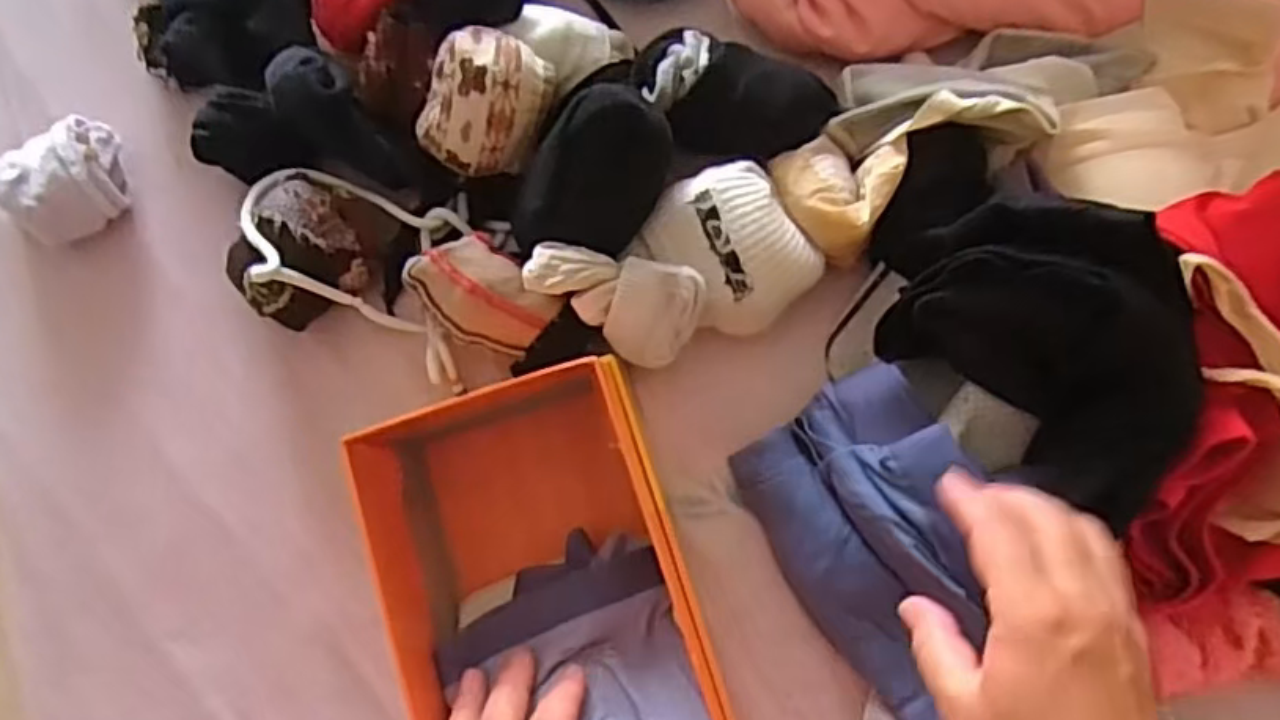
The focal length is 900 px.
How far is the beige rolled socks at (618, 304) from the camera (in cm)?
48.0
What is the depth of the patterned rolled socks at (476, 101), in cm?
49.6
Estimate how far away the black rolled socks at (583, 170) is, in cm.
48.4
